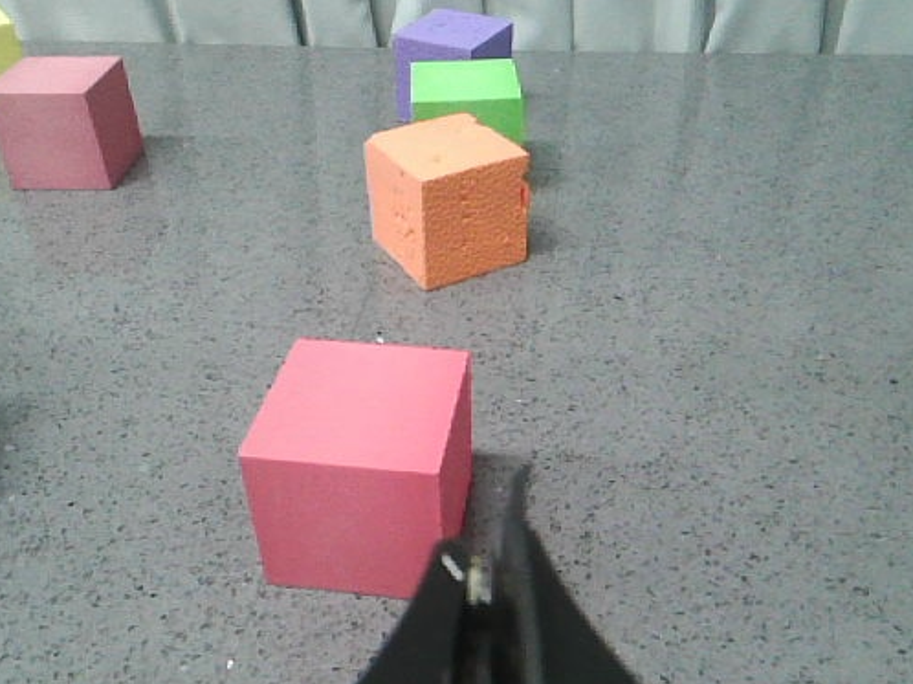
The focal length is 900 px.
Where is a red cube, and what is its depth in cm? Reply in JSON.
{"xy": [356, 452], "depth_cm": 27.0}
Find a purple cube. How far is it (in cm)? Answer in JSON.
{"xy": [450, 35], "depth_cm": 57.8}
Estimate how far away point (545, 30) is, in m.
0.720
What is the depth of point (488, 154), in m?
0.433
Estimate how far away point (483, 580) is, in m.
0.101
